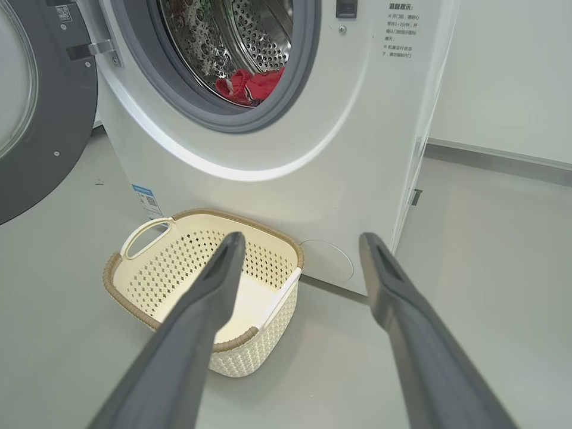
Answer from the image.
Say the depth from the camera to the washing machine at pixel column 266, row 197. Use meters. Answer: It's 0.509 meters away.
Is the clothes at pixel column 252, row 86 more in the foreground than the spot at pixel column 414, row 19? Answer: No.
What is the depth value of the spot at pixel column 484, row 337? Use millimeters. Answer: I'd say 501 millimeters.
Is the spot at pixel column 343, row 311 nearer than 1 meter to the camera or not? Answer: Yes.
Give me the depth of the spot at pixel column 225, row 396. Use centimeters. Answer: Maybe 44.4 centimeters.
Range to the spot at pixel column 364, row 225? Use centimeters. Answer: Maybe 45.5 centimeters.
